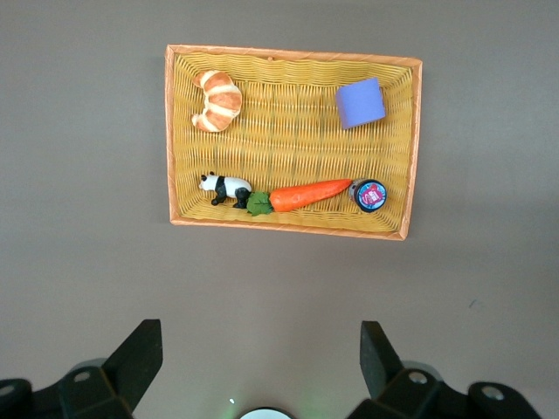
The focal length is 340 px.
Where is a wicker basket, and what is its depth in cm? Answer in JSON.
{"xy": [286, 140], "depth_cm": 59.6}
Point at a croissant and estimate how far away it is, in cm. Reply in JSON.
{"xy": [224, 98], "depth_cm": 54.1}
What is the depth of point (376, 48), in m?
0.569
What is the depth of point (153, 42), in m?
0.578
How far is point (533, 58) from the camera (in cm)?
56.2
